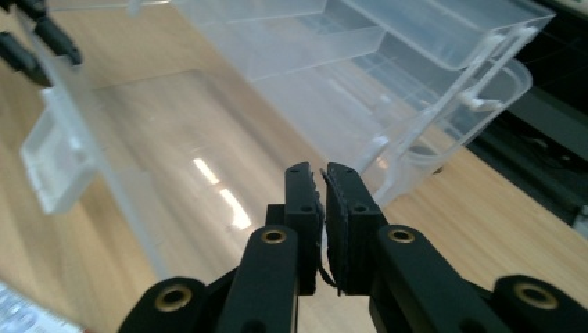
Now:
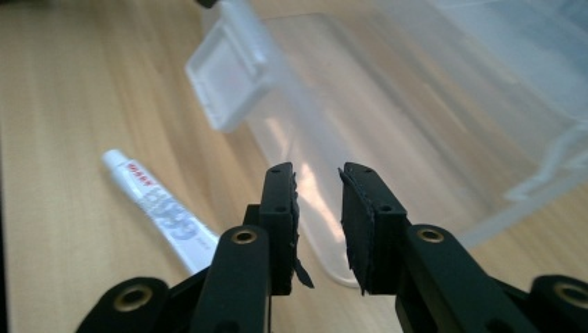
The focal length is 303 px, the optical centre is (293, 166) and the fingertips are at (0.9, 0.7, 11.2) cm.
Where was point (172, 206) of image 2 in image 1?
[5, 299]
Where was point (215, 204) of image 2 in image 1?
[67, 283]
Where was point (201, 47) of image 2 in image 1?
[35, 130]
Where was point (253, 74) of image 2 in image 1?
[75, 159]
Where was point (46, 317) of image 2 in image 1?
out of view
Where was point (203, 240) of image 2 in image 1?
[44, 329]
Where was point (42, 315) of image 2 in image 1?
out of view
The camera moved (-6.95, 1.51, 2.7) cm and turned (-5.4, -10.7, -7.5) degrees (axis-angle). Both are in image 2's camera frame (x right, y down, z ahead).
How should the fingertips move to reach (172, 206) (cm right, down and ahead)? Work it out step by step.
Same point in image 1: (5, 299)
Lens distortion: small
Without the rotation = (5, 299) rotated by (5.4, 10.7, 7.5) degrees = (93, 222)
Shift in x = 93 - 172 = -79 px
Pixels from centre = 93 - 293 = -200 px
Depth = (focal length * move right - pixels from centre * move ahead) / shift = (303 * (-6.95) - (-200) * 2.7) / (-79) = (-2105.85 - (-540)) / (-79) = -1565.85 / (-79) = 19.8 cm
Right of the camera = (x - centre x) * depth / focal length = (172 - 293) * 19.8 / 303 = -7.9 cm
Down from the camera = (y - centre y) * depth / focal length = (206 - 166) * 19.8 / 303 = 2.6 cm
Offset = (right, down, depth) - fingertips = (-7.9, 2.6, 19.8) - (0.9, 0.7, 11.2) = (-8.8, 1.9, 8.6) cm
Would the fingertips close on that exact spot? no
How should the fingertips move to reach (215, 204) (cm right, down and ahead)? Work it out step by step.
Same point in image 1: (67, 283)
Lens distortion: small
Without the rotation = (67, 283) rotated by (5.4, 10.7, 7.5) degrees = (140, 218)
Shift in x = 140 - 215 = -75 px
Pixels from centre = 140 - 293 = -153 px
Depth = (focal length * move right - pixels from centre * move ahead) / shift = (303 * (-6.95) - (-153) * 2.7) / (-75) = (-2105.85 - (-413.1)) / (-75) = -1692.75 / (-75) = 22.6 cm
Right of the camera = (x - centre x) * depth / focal length = (215 - 293) * 22.6 / 303 = -5.8 cm
Down from the camera = (y - centre y) * depth / focal length = (204 - 166) * 22.6 / 303 = 2.8 cm
Offset = (right, down, depth) - fingertips = (-5.8, 2.8, 22.6) - (0.9, 0.7, 11.2) = (-6.7, 2.1, 11.4) cm
Would the fingertips close on that exact spot? no
